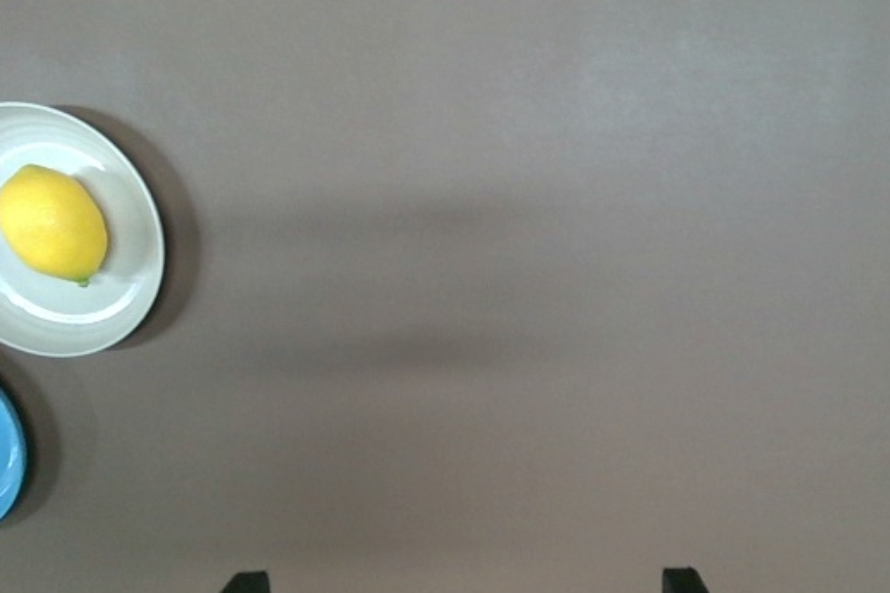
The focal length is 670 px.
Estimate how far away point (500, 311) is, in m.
0.540
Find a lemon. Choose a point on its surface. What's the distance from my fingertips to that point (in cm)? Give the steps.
Where the fingertips would meet: at (469, 578), depth ≈ 16.4 cm
Lemon: at (48, 217), depth ≈ 47.5 cm
Forward = object depth - fingertip depth = 47.5 - 16.4 = 31.1 cm
Right of the fingertips ≈ -32.4 cm
Down from the fingertips ≈ -14.6 cm
Straight-line distance = √(forward² + right² + down²) = √(31.1² + (-32.4)² + (-14.6)²) = 47.2 cm
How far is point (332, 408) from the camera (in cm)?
57.1
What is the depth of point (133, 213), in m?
0.524
